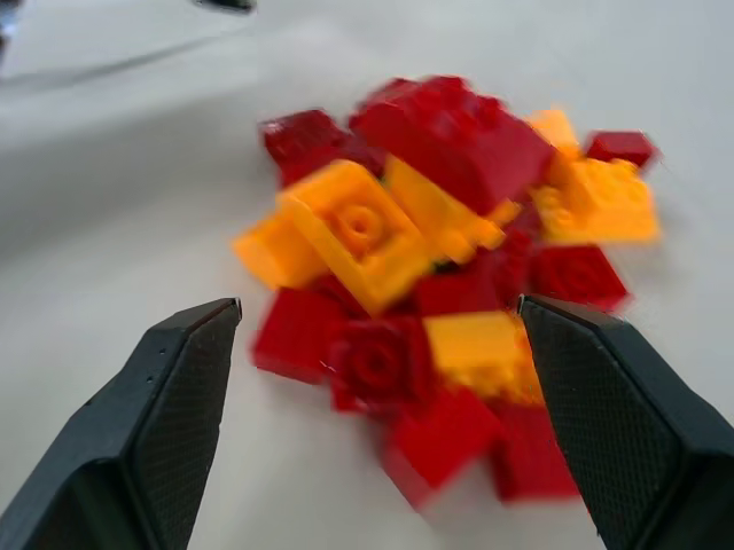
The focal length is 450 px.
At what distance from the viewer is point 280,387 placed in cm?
17.0

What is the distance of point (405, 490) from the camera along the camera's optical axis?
0.475ft

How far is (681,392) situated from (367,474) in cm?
11.3

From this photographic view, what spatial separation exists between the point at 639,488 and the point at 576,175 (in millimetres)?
169

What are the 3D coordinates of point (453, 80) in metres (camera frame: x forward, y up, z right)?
(0.162, 0.069, 0.033)

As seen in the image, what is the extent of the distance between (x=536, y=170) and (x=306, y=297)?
0.094 meters

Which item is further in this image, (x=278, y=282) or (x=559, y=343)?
(x=278, y=282)

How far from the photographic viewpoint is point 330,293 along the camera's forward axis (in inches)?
6.90

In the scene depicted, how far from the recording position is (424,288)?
0.550 ft

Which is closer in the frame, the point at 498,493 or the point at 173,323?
the point at 173,323

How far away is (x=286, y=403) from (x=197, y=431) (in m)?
0.093

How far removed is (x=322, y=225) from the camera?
161 millimetres

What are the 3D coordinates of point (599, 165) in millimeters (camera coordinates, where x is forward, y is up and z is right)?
(207, 50, 110)

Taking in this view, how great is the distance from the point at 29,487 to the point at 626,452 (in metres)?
0.080

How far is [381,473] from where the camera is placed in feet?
0.506

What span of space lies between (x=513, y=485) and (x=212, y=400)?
0.104 meters

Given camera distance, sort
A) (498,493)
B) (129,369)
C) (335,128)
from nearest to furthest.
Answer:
(129,369) → (498,493) → (335,128)

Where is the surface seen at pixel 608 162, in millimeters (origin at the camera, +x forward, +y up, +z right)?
(216, 54, 119)

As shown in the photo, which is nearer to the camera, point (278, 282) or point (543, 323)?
point (543, 323)

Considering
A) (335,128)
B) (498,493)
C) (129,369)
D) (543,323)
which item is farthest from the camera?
(335,128)

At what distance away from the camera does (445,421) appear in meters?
0.136

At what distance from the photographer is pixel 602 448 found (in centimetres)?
7.2

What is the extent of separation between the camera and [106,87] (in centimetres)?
27.4
